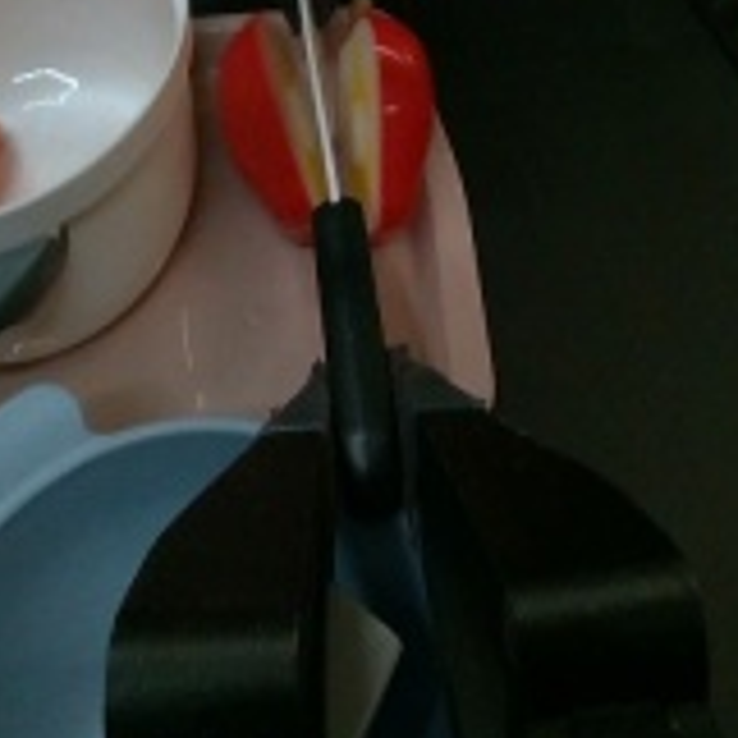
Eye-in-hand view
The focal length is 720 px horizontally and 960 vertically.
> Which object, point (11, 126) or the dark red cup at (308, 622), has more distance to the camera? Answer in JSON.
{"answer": null}
> Quick one: depth of point (662, 611)? Report lengths in inches. Answer in JSON.
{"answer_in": 3.0}
> Given point (11, 226) and the pinkish cutting board at (181, 382), return the one farther from the camera. Answer in JSON.
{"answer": "pinkish cutting board at (181, 382)"}
